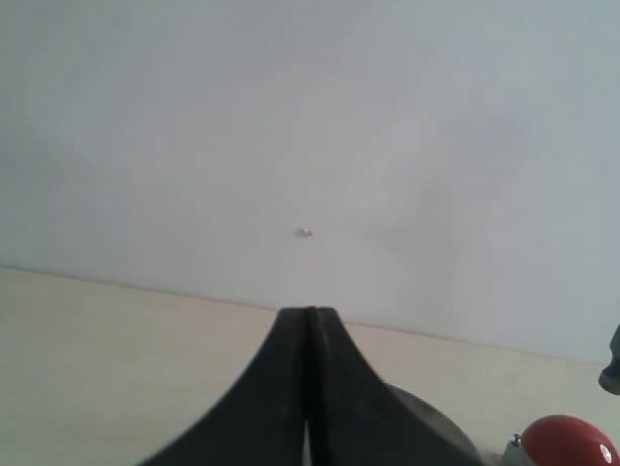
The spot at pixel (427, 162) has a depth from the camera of 67.7 centimetres.
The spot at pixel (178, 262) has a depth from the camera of 69.6 centimetres.
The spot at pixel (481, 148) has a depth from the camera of 67.8 centimetres.
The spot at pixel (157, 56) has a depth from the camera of 58.8 centimetres.
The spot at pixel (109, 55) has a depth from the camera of 58.2 centimetres.
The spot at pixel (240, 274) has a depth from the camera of 71.3 centimetres.
